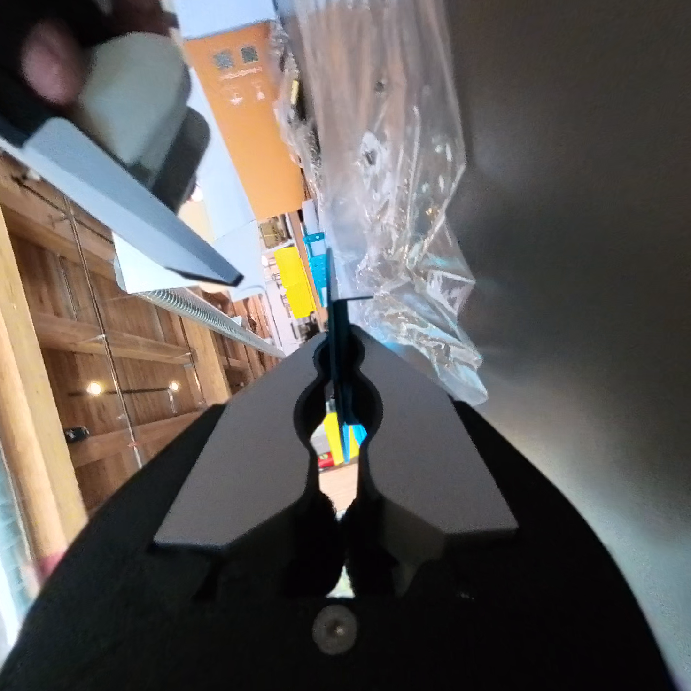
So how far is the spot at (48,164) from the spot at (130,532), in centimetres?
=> Around 10.7 centimetres, point to point.
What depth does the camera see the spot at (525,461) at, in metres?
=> 0.079 metres or so.
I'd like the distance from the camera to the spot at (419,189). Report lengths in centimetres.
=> Around 13.6 centimetres.
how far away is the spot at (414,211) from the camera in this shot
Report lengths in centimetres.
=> Around 14.6 centimetres.
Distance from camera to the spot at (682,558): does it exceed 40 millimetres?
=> Yes.
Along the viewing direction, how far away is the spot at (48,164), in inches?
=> About 4.4 inches from the camera.
